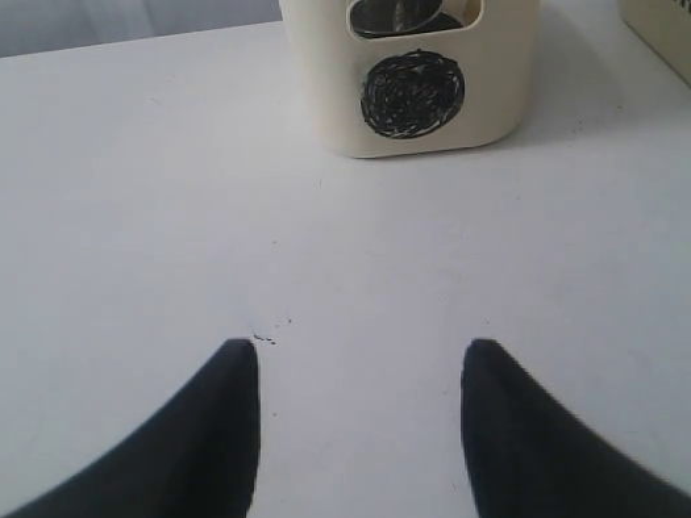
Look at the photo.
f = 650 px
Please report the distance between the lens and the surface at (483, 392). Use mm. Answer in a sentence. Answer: The surface at (483, 392) lies at roughly 123 millimeters from the camera.
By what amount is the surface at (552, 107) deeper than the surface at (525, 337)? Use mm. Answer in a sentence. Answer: With the surface at (525, 337) set to zero depth, the surface at (552, 107) sits at 163 millimeters.
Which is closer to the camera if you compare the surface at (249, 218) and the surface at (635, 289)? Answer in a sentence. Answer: From the camera's viewpoint, the closer of the surface at (249, 218) and the surface at (635, 289) is the surface at (635, 289).
